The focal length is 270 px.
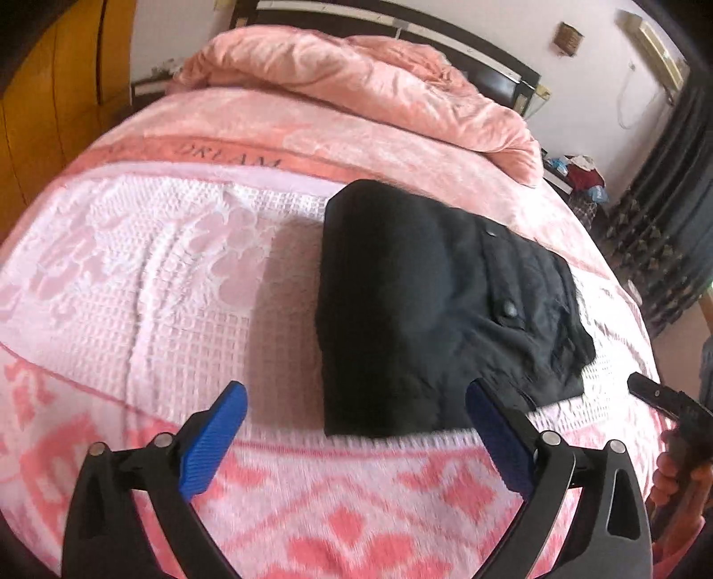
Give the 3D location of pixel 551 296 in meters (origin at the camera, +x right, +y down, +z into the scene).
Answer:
(0.218, -0.007, 0.249)

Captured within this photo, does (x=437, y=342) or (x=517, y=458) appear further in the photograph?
(x=437, y=342)

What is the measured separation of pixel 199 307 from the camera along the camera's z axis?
0.221 meters

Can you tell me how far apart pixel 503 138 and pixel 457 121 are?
6.90 inches

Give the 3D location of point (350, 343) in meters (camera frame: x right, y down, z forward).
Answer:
(-0.003, 0.024, 0.166)

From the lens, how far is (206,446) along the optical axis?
2.79 inches

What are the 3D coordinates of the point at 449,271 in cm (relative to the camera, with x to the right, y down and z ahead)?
(7.7, -2.7, 21.5)

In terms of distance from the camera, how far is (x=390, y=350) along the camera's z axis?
0.156m

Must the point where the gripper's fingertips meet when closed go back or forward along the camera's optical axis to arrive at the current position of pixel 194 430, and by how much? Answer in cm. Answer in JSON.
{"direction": "back", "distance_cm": 5.9}

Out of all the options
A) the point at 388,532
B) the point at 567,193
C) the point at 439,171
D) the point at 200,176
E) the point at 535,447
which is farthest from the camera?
the point at 567,193

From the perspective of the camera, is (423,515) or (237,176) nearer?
(423,515)

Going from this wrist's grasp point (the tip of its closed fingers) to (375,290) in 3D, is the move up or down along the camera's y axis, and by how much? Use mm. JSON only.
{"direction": "up", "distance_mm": 44}

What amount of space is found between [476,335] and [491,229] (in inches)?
5.01

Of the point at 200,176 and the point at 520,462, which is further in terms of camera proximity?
the point at 200,176

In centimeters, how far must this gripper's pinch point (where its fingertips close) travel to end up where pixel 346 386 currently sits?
3.0

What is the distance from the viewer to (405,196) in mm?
245

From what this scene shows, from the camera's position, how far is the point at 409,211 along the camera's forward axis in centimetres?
23.3

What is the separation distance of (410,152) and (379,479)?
0.633 meters

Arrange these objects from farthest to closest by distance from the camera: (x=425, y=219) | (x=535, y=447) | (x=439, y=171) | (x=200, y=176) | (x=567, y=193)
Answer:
(x=567, y=193)
(x=439, y=171)
(x=200, y=176)
(x=425, y=219)
(x=535, y=447)

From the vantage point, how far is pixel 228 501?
0.142 meters

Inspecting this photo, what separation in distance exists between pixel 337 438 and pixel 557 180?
80.66 inches

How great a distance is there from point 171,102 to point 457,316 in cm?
98.7

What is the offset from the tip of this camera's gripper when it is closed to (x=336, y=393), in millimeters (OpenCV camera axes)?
(-11, 19, 29)

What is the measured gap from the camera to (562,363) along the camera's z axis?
219 millimetres

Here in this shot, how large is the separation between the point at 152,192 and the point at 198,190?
0.077 meters

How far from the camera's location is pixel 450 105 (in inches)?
24.75

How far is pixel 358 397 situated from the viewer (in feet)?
0.497
